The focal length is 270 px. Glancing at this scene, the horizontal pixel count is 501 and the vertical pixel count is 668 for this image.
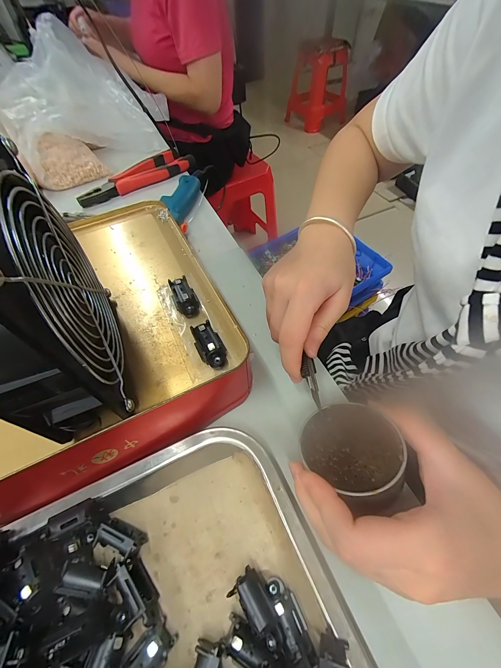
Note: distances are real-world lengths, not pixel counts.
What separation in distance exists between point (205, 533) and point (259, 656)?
0.211 feet

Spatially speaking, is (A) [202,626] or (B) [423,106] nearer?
(A) [202,626]

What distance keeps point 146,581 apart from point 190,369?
5.20 inches

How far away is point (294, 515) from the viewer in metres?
0.173

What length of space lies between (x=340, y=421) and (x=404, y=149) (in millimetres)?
277

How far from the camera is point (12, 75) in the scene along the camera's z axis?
45.2 centimetres

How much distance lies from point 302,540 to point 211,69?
98.5 centimetres

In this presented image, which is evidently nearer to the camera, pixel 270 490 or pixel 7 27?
pixel 270 490

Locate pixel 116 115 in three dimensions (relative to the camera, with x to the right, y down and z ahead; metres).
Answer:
(-0.226, -0.367, 0.454)

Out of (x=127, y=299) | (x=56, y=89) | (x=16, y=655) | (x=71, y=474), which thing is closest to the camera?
(x=16, y=655)

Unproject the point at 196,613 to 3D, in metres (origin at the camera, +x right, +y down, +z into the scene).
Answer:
(-0.033, 0.168, 0.162)

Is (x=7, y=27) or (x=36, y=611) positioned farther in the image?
(x=7, y=27)

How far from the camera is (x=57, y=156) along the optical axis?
17.59 inches

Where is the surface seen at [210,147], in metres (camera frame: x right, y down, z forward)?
(-0.130, -0.609, 0.883)

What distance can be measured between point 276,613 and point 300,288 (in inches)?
7.74

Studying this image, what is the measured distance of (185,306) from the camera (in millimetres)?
209

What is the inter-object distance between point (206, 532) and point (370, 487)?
114 millimetres

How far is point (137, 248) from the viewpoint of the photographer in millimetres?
265

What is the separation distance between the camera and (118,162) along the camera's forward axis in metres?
0.536

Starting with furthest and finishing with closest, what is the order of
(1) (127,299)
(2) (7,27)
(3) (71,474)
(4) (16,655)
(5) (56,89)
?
(2) (7,27), (5) (56,89), (1) (127,299), (3) (71,474), (4) (16,655)

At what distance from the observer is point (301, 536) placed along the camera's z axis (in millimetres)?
167

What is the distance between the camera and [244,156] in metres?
0.986

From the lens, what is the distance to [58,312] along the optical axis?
142 millimetres
